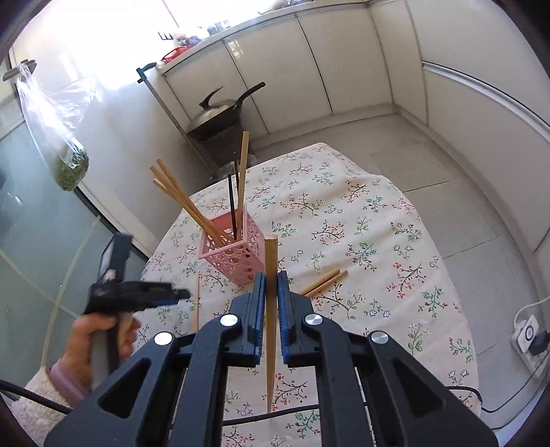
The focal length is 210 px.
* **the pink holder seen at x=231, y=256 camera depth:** 286 mm
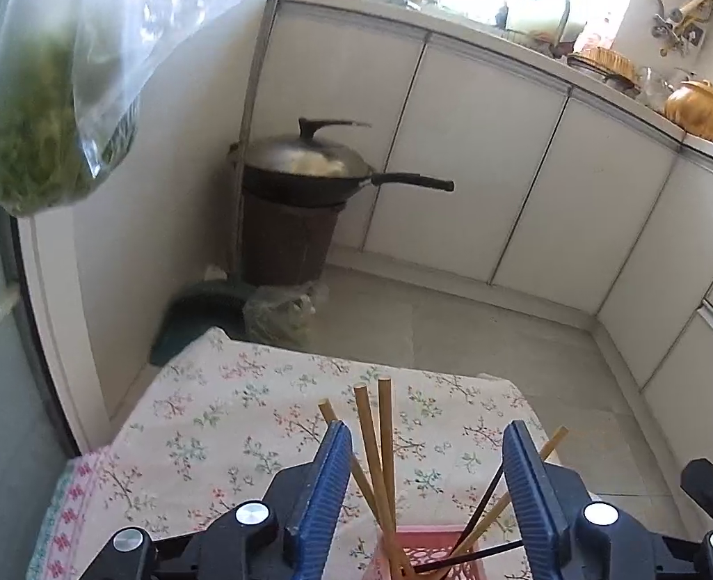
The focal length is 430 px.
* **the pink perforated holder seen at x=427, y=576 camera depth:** 276 mm
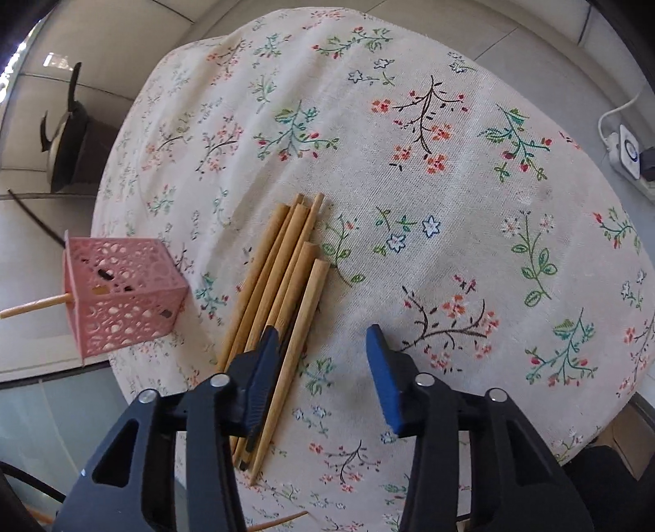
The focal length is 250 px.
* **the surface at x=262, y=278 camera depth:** 148 mm
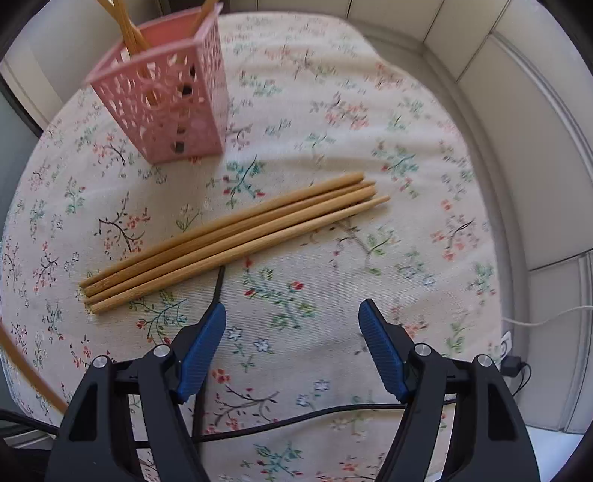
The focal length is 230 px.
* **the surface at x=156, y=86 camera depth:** 89 mm
